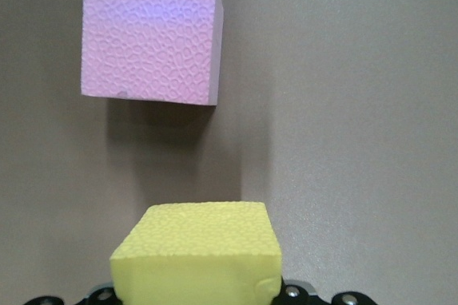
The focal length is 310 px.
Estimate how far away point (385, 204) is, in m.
0.205
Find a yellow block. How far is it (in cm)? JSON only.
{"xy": [196, 269], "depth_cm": 11.4}
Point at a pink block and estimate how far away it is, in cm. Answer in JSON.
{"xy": [153, 17], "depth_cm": 13.8}
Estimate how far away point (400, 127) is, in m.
0.198
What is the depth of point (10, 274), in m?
0.222
